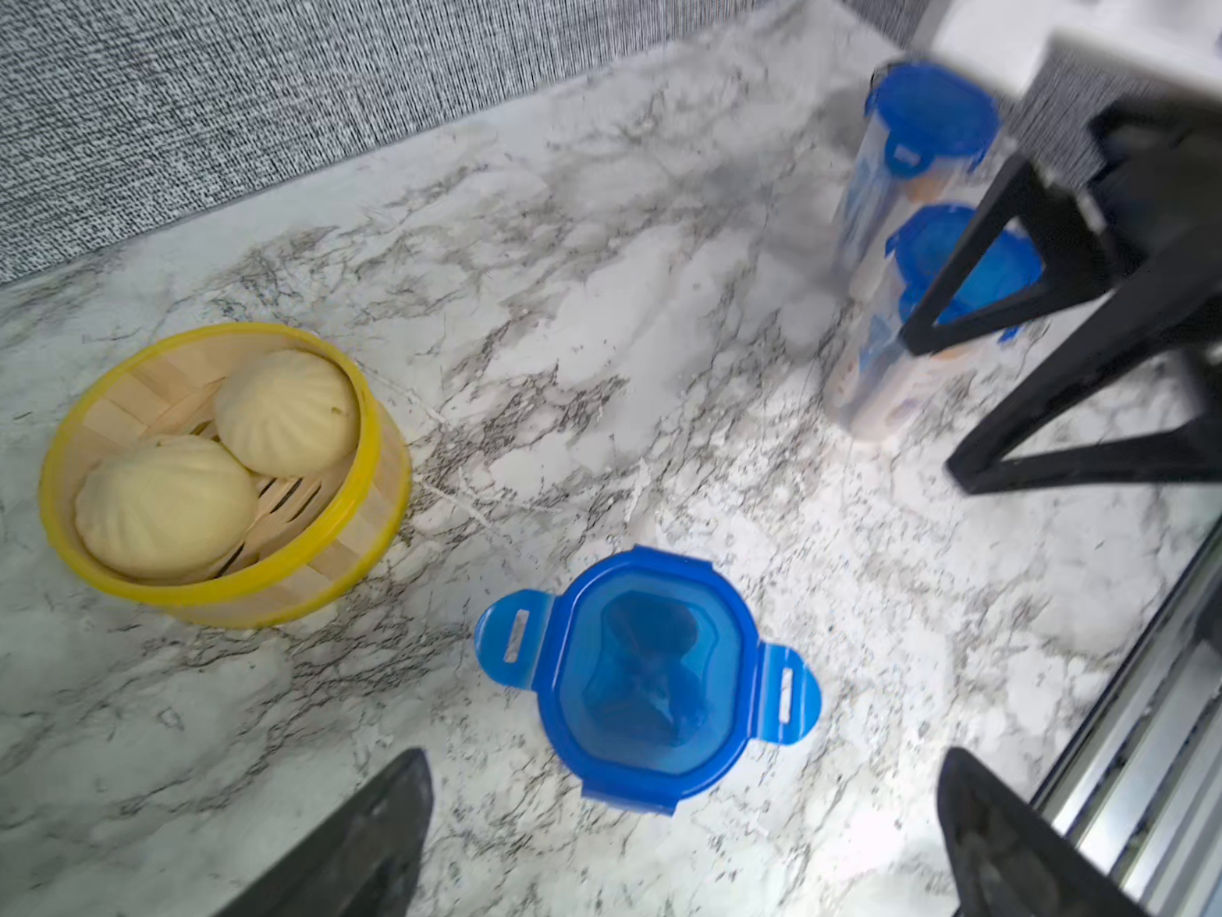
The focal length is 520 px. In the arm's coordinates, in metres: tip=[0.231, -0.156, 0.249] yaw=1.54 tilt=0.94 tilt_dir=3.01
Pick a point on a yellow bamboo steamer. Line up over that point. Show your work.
Yellow bamboo steamer: pixel (325, 524)
Where the gripper would land: (634, 765)
Offset right in the picture ~ -0.161 m
Offset up in the picture ~ 0.105 m
Picture right, in the arm's axes = (cos(yaw), sin(yaw)) = (cos(1.54), sin(1.54)) = (0.031, 1.000)
Picture up, in the arm's axes = (-sin(yaw), cos(yaw)) = (-1.000, 0.031)
Move = offset right * picture right + offset up * picture up = -0.161 * (0.031, 1.000) + 0.105 * (-1.000, 0.031) = (-0.110, -0.158) m
New position = tip + move = (0.231, -0.156) + (-0.110, -0.158) = (0.121, -0.314) m
Length of the move = sqrt((-0.110)**2 + (-0.158)**2) = 0.193 m
Lined up before moving (within 0.02 m)? 0.193 >= 0.02, so no
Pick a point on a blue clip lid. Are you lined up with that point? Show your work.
Blue clip lid: pixel (648, 665)
Where the gripper would land: (634, 765)
Offset right in the picture ~ 0.004 m
Offset up in the picture ~ 0.030 m
Picture right, in the arm's axes = (cos(yaw), sin(yaw)) = (cos(1.54), sin(1.54)) = (0.031, 1.000)
Picture up, in the arm's axes = (-sin(yaw), cos(yaw)) = (-1.000, 0.031)
Move = offset right * picture right + offset up * picture up = 0.004 * (0.031, 1.000) + 0.030 * (-1.000, 0.031) = (-0.030, 0.005) m
New position = tip + move = (0.231, -0.156) + (-0.030, 0.005) = (0.201, -0.151) m
Length of the move = sqrt((-0.030)**2 + 0.005**2) = 0.030 m
Lined up (within 0.02 m)? 0.030 >= 0.02, so no
